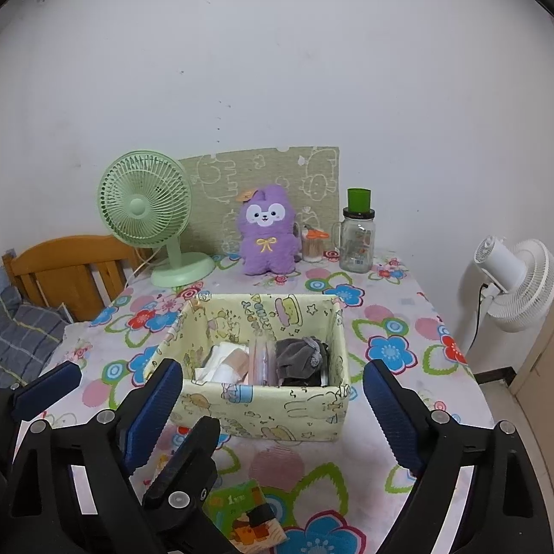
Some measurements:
Query: Compare the purple plush with the grey cloth seen at (303,356): which one is closer to the camera? Format: JSON
Result: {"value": "grey cloth"}
Query: Using depth, how far is the grey cloth seen at (303,356) from the box seen at (256,412) in inches? Format: JSON
Result: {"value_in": 3.1}
Query: Does the width of the purple plush exceed 2 inches? Format: JSON
Result: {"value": true}
